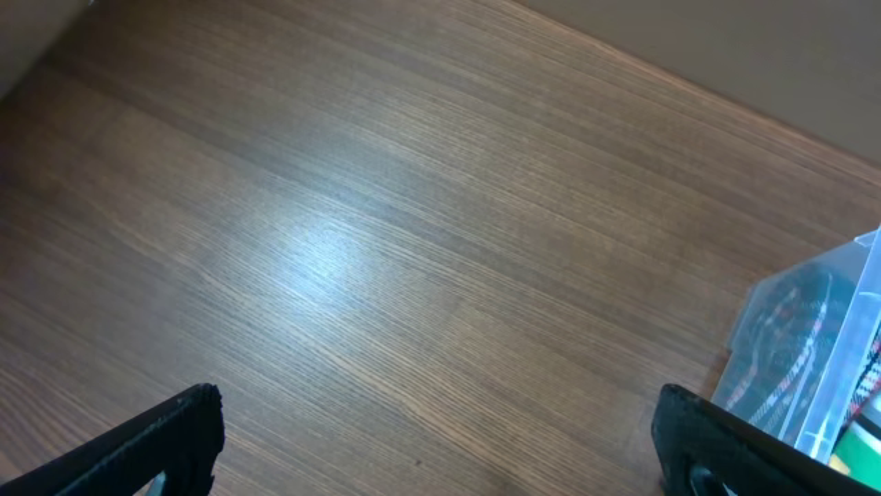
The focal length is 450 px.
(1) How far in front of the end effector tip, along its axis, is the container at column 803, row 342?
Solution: Around 14.1 centimeters forward.
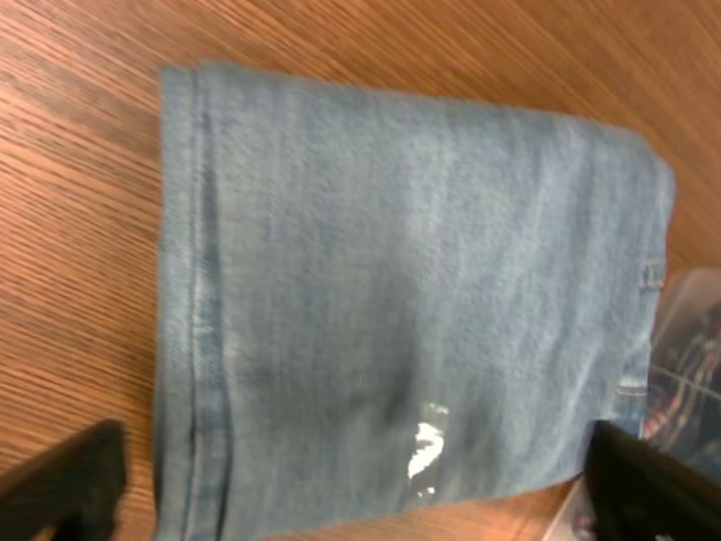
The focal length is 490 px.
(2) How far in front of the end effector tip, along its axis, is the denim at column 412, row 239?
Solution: Around 9.2 centimeters forward.
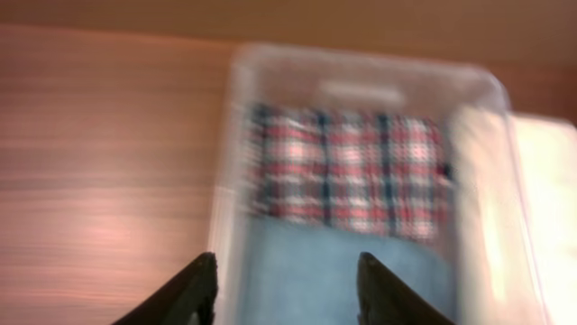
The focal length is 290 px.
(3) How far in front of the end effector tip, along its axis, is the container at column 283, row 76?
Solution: Around 26.0 centimeters forward.
